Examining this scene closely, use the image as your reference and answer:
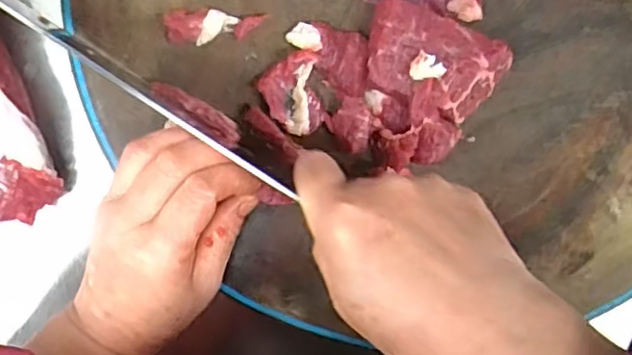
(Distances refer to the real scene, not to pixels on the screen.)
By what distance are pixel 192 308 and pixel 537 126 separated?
21.3cm

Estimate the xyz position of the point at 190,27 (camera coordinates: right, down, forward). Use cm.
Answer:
(-6.5, -7.8, 33.4)

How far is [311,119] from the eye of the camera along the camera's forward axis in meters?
0.348

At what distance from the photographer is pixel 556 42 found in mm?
357

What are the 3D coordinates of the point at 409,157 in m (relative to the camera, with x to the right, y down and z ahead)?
(0.049, -0.011, 0.337)

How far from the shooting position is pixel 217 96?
1.132ft

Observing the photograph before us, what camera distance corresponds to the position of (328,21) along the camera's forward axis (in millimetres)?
351

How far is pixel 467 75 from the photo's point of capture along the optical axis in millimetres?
327

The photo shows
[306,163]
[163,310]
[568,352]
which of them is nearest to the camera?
[568,352]

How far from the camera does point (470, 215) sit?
0.262m

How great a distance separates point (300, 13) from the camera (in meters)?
0.350

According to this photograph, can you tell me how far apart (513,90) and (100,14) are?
0.229 meters

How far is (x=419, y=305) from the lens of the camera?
240 millimetres

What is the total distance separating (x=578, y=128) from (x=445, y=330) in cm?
17.9

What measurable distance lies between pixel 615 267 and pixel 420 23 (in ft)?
0.584

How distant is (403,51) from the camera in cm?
32.7

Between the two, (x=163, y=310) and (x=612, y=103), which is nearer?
(x=163, y=310)

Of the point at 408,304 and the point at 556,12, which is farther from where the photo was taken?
the point at 556,12

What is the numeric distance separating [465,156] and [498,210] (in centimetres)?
3.6

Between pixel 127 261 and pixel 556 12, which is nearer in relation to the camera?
pixel 127 261

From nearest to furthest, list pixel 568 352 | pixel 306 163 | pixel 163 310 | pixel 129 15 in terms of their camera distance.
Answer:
pixel 568 352, pixel 306 163, pixel 163 310, pixel 129 15

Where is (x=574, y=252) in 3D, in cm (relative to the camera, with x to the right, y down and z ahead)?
(14.7, 4.3, 36.1)

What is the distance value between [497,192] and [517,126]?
0.039m
